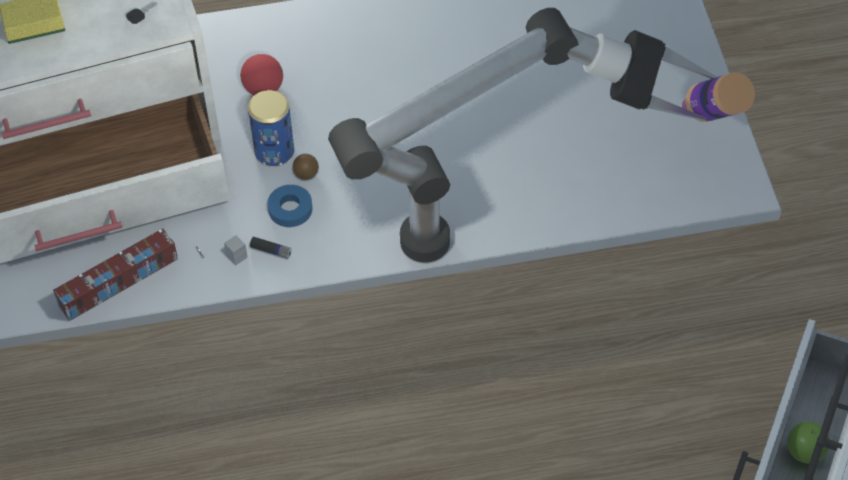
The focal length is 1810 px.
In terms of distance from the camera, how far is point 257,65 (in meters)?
2.99

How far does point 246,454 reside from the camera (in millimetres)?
3341

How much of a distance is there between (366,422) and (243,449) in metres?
0.23

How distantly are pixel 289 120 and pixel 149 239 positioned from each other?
295 millimetres

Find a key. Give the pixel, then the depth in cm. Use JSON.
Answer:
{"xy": [139, 14], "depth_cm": 279.2}

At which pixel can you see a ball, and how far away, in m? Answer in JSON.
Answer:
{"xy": [305, 166], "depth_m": 2.910}

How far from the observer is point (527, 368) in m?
3.44

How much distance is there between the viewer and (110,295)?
2811mm

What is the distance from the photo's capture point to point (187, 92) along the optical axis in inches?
112.56

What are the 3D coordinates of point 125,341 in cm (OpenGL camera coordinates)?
(-57.5, -19.6, -348.6)

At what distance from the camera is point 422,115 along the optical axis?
2637 mm

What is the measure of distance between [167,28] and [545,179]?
65.3 centimetres

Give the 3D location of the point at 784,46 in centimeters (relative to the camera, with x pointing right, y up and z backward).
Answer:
(77.6, 41.6, -389.0)

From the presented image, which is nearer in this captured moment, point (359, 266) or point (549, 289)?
point (359, 266)

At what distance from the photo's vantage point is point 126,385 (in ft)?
11.25

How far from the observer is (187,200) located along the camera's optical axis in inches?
112.88

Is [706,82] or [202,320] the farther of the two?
[202,320]

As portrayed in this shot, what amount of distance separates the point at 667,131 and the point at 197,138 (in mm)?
775
